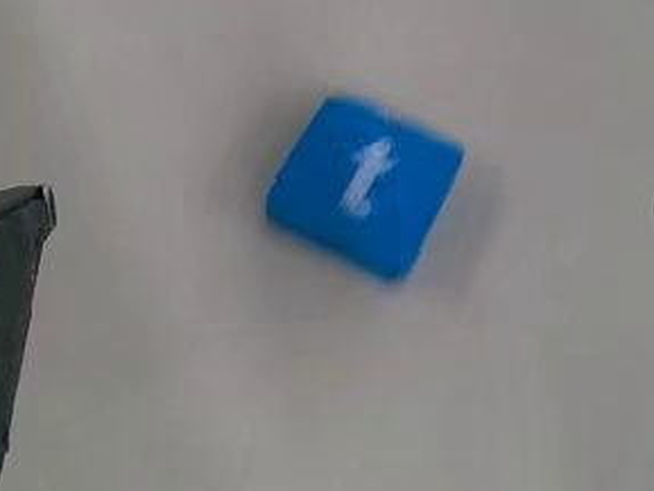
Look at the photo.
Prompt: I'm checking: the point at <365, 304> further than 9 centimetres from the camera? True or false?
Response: True

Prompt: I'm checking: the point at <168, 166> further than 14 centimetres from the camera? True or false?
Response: True

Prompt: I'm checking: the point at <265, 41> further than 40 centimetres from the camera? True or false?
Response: False

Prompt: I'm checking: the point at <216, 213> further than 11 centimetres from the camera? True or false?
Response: True

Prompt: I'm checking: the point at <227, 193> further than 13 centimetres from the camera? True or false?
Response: True

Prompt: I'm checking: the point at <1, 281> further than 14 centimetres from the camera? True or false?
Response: False

